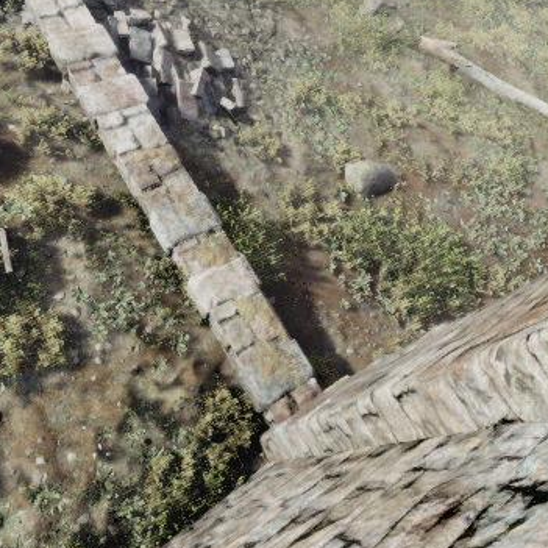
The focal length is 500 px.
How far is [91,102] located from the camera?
778 cm

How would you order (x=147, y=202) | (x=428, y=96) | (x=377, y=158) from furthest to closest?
(x=428, y=96) > (x=377, y=158) > (x=147, y=202)

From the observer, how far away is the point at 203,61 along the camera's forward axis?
30.9 feet

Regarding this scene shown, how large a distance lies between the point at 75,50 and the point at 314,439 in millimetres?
6897

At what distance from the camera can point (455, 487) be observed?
6.85ft

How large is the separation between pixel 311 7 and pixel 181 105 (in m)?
5.52

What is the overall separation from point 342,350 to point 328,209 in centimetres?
262

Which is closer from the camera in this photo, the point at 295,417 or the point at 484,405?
the point at 484,405

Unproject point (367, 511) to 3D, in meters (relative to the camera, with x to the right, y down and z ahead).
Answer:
(0.48, 1.13, 2.57)

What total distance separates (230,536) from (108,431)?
9.36ft

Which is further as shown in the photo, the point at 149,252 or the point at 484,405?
the point at 149,252

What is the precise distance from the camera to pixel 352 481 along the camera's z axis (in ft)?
10.8

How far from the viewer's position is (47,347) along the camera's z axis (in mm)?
6928

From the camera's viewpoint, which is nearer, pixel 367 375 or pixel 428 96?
pixel 367 375

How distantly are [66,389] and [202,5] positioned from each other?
815 centimetres

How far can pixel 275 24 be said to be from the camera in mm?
11268

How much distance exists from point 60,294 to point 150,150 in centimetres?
237

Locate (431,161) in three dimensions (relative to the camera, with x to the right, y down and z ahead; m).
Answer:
(3.50, -2.50, 10.47)

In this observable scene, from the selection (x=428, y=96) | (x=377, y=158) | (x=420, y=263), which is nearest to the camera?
(x=420, y=263)

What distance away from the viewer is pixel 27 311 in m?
6.84

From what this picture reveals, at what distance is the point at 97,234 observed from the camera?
7.68m

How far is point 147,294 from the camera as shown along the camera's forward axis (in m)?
7.53

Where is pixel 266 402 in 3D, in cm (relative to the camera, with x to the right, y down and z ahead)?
(-5, 165, 700)
